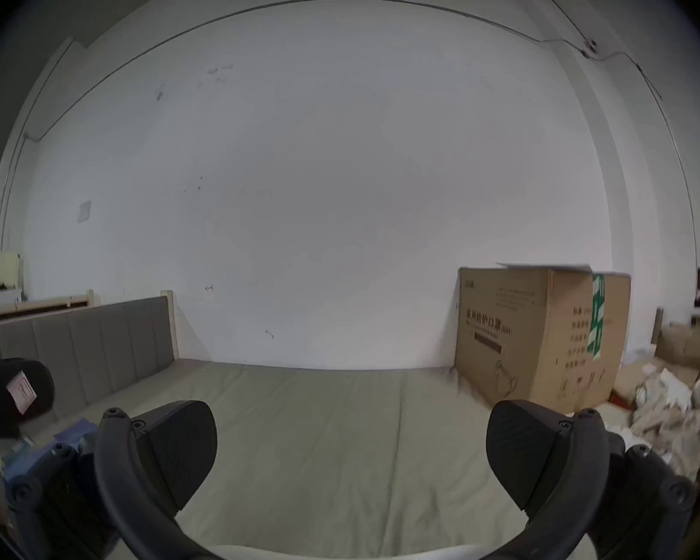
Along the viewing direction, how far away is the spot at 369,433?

61.4 centimeters

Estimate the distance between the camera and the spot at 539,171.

107.8 centimeters

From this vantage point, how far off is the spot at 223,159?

109.3 centimeters

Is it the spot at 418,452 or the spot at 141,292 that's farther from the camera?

the spot at 141,292

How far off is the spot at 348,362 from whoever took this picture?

113.1 centimeters

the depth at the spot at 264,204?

110.5 centimeters

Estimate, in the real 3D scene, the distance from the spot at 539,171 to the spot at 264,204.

157.3 centimeters

